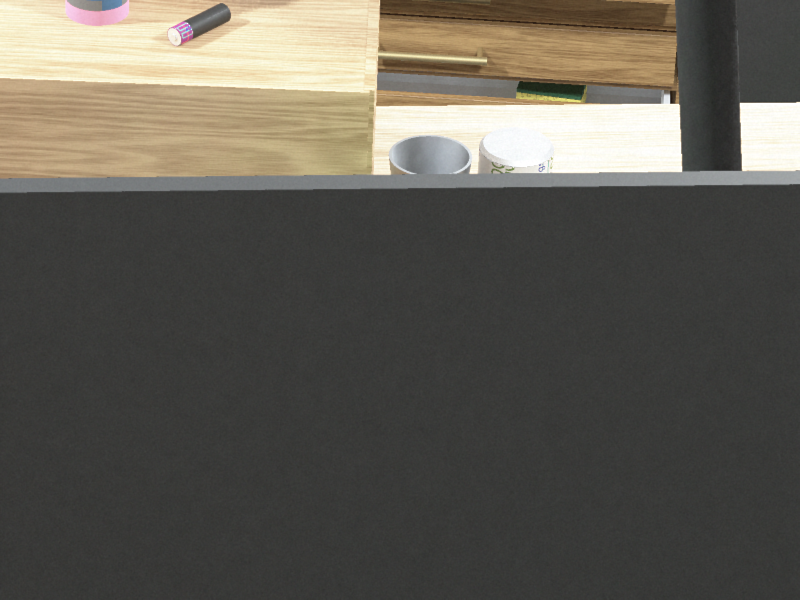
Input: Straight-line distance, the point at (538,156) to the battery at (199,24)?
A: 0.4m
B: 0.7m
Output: A
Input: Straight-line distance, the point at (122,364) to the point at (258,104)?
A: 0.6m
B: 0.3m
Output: A
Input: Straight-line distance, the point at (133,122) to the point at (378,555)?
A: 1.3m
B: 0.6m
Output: B
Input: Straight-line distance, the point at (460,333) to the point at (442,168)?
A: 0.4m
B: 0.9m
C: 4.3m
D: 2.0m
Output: B
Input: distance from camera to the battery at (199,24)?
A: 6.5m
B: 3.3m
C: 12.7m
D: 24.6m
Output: B
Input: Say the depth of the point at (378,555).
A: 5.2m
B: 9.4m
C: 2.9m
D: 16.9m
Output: C
